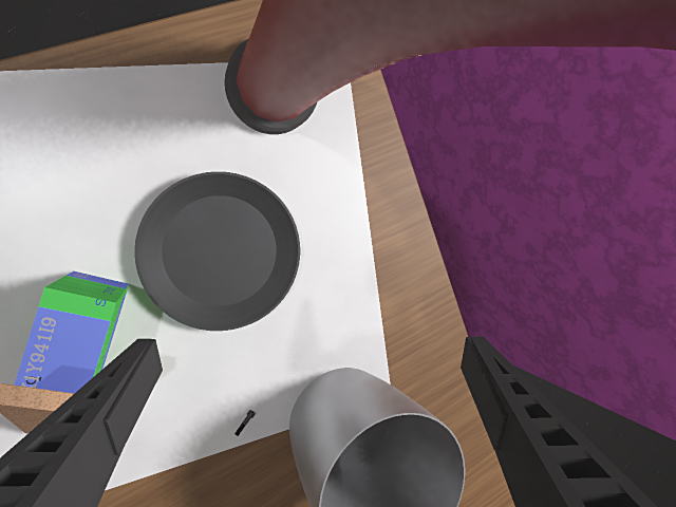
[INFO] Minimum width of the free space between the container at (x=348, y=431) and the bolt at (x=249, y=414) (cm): 3.9
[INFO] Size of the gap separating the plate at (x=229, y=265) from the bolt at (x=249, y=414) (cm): 9.4
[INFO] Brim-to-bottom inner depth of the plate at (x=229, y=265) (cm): 1.3
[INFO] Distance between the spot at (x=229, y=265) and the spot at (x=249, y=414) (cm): 15.7
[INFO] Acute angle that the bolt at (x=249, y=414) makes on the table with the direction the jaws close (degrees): 52
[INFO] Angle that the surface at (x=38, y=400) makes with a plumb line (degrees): 57
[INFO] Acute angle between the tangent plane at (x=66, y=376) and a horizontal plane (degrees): 0
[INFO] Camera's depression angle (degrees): 69
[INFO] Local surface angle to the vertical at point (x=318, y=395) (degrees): 6
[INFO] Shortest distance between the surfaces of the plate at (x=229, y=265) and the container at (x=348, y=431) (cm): 9.5
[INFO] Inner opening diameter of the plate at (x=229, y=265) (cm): 14.7
